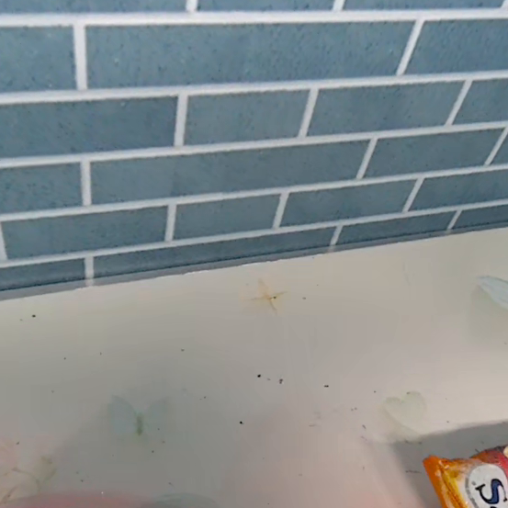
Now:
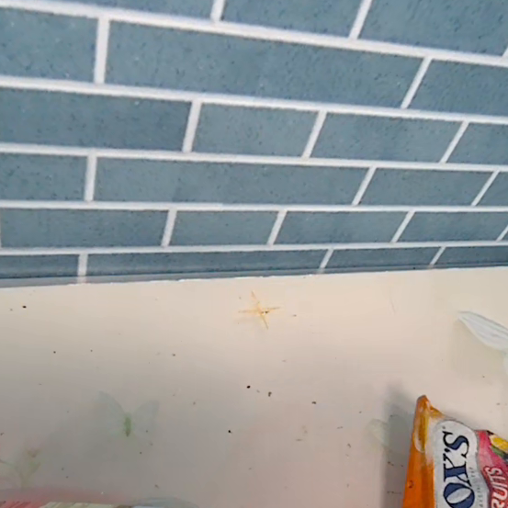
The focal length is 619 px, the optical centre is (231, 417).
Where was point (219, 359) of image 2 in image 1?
[228, 350]
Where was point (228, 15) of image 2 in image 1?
[204, 4]
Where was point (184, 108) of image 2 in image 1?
[171, 103]
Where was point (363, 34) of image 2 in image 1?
[347, 4]
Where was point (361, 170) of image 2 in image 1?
[362, 142]
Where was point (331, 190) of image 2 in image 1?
[332, 167]
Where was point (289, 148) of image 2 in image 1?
[284, 129]
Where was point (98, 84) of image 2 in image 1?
[82, 90]
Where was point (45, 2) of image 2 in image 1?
[19, 16]
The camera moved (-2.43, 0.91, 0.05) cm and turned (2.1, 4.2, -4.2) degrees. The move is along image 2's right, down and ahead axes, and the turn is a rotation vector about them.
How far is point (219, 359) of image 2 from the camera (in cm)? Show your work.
Same point in image 1: (228, 350)
Lens distortion: small, but non-square pixels can throw off triangulation
Estimated depth ≈ 45.8 cm
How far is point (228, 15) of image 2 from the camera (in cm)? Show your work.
Same point in image 1: (204, 4)
Lens distortion: small, but non-square pixels can throw off triangulation
Estimated depth ≈ 35.4 cm
